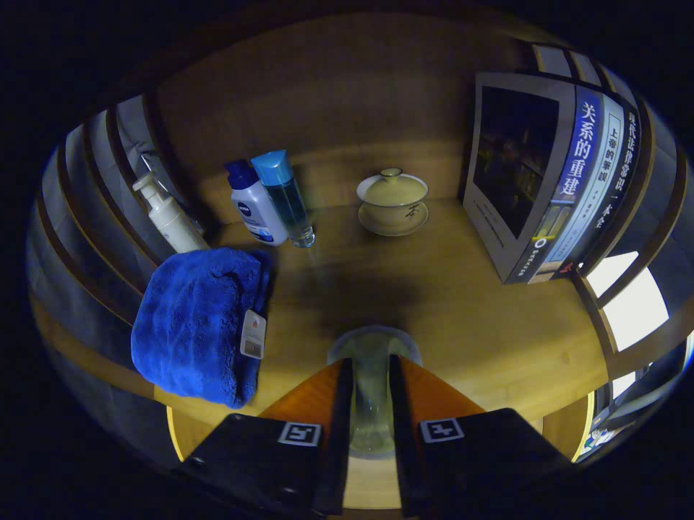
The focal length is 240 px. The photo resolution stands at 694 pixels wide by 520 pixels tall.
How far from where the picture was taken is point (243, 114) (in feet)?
0.764

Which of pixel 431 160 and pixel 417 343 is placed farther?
pixel 431 160

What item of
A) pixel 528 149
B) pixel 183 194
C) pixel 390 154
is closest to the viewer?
pixel 528 149

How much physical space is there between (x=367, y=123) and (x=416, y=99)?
0.074 metres

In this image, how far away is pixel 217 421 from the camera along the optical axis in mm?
160

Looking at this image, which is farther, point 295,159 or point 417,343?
point 295,159

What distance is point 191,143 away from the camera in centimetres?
25.4

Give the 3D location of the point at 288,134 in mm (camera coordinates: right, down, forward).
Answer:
(-82, -190, 266)

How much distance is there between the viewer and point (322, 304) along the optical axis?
246mm

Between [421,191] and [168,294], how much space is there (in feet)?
1.043

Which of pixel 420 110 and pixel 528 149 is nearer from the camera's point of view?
pixel 528 149

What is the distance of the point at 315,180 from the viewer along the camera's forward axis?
32.9 cm

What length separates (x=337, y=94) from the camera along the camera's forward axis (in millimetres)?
219

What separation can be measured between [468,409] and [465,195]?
0.322m

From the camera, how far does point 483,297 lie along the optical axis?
0.703 ft

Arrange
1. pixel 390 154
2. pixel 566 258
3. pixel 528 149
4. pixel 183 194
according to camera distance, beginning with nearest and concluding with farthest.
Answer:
pixel 528 149 → pixel 566 258 → pixel 390 154 → pixel 183 194

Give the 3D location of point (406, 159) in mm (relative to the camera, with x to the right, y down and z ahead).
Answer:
(79, -162, 294)

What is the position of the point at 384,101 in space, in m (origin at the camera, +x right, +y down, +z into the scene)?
(0.039, -0.225, 0.225)

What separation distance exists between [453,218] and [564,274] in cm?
18.0

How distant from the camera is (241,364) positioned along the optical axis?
0.179 m

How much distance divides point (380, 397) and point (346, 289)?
0.506ft

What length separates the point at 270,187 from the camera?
23.5cm

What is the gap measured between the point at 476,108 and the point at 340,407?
1.119 ft
